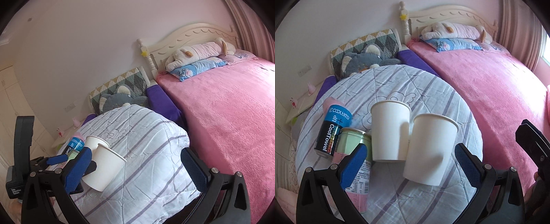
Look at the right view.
How far is the CoolTowel can near (332, 132) from me, looking through this camera?
Answer: 16.2 centimetres
Range to the pink bed near (489, 82)?
Answer: 49.8 centimetres
distance camera the striped quilt near (429, 96)
Answer: 25.9 centimetres
Need to know the nearer one: the spot at pixel (359, 39) or the green-and-pink can near (346, 142).
Answer: the green-and-pink can near (346, 142)
Tell me which of the spot at pixel (476, 148) and the spot at pixel (455, 196) is more distant from the lens.
Answer: the spot at pixel (476, 148)
What is the direct line distance between the CoolTowel can near (332, 132) and the green-and-pink can near (346, 142)?
Answer: 6.0 centimetres
